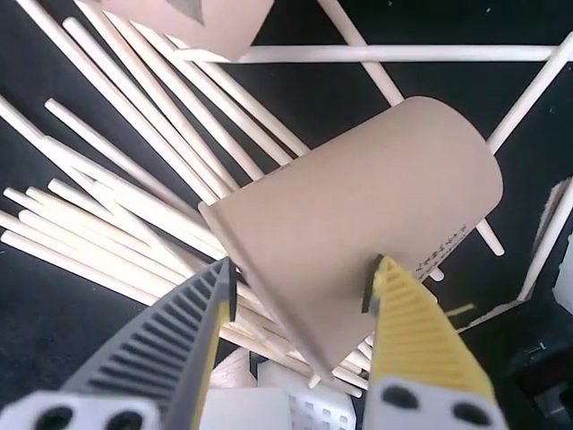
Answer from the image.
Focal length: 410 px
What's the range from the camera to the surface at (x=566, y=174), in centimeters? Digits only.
17.9
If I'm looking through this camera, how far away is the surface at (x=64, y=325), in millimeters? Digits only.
205
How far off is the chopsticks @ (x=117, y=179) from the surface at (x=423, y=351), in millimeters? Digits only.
140
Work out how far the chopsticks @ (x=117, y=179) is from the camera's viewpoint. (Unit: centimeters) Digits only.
17.7
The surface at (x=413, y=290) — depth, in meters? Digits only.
0.111
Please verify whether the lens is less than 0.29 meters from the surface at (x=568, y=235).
Yes
